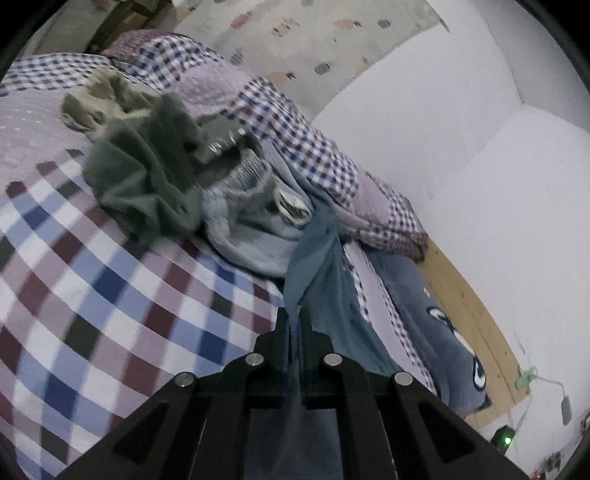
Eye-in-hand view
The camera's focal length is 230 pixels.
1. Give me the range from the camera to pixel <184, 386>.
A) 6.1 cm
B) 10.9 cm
A) 6.1 cm
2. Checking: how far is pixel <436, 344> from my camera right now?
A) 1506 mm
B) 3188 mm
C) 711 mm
C) 711 mm
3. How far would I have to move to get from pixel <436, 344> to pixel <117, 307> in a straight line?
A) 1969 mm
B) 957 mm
B) 957 mm
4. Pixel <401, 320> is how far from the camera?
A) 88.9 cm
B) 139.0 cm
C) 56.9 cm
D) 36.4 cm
A) 88.9 cm
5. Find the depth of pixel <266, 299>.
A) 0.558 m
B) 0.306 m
B) 0.306 m
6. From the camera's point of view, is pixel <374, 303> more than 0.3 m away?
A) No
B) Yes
B) Yes
